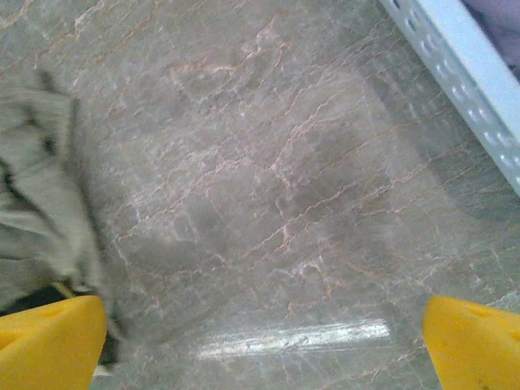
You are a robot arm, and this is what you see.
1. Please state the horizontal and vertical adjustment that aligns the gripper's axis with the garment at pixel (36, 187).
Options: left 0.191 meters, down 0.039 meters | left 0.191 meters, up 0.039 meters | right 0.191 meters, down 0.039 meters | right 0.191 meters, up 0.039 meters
left 0.191 meters, down 0.039 meters
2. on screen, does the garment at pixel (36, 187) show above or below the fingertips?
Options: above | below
above
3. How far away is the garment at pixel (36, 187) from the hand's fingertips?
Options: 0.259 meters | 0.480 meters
0.259 meters
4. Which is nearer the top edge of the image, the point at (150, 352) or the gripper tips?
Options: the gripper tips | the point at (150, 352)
the gripper tips
